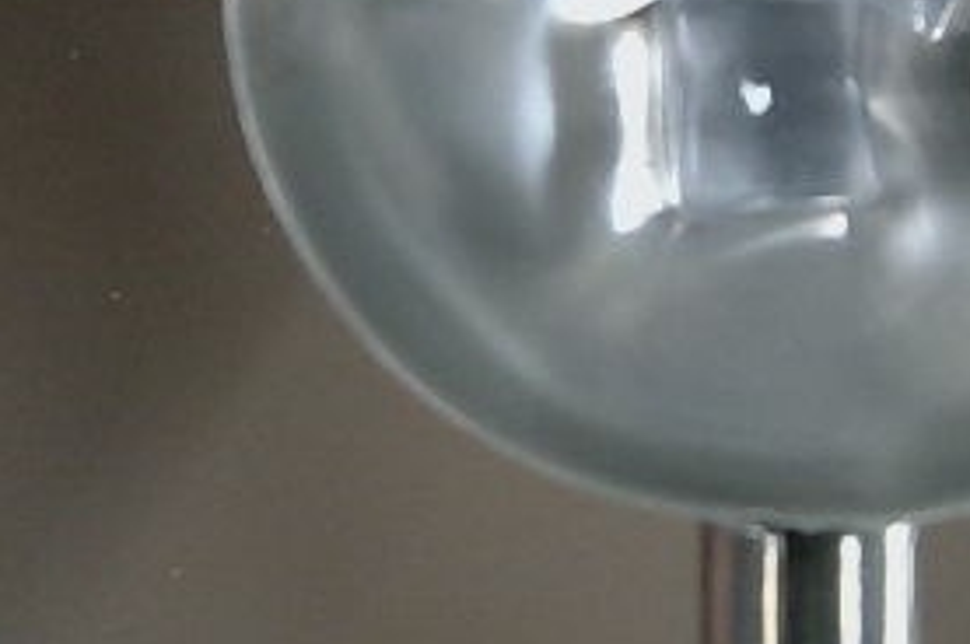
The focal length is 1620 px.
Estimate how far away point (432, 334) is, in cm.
13.2
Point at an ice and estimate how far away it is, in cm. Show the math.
Location: (768, 124)
Edge pixels: (660, 93), (863, 89)
Size in pixels = √((863 − 660)² + (93 − 89)²) = 203 px
True size ≈ 1.7 cm
Depth = focal length × true size / size in pixels = 1620 × 1.7 / 203 = 13.6 cm
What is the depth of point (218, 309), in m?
0.307
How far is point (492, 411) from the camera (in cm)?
13.0
